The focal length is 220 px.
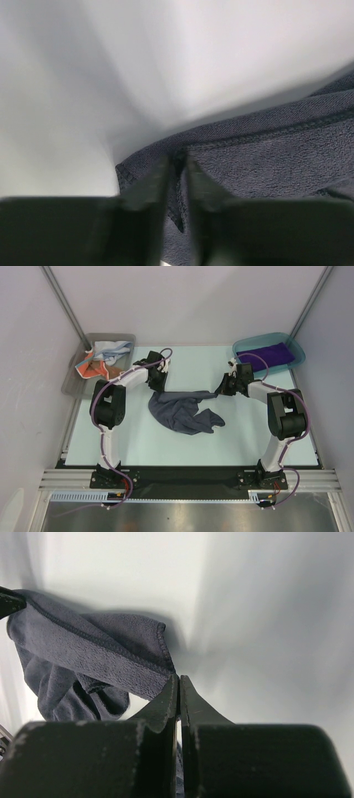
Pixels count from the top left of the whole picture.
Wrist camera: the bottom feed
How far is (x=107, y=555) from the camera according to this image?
0.207 m

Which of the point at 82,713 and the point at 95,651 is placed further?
the point at 82,713

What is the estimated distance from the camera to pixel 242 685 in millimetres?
163

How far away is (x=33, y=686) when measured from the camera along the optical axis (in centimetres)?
33.5

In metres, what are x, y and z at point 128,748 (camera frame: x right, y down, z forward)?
(-0.008, 0.012, 0.033)

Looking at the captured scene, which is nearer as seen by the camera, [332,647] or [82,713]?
[332,647]

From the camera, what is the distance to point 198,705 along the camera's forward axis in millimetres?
99

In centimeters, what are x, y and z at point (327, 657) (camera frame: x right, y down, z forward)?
(8.9, -0.5, 12.8)

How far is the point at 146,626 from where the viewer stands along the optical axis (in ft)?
0.611

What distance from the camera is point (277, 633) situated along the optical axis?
141 mm

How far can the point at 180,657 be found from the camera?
18.7 cm

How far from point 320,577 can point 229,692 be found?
0.095 meters

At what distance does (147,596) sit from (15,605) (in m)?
0.190

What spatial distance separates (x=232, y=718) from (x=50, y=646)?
0.674 feet

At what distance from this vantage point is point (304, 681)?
0.454 ft

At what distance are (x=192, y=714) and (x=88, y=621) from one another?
0.585 ft

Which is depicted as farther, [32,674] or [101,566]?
[32,674]
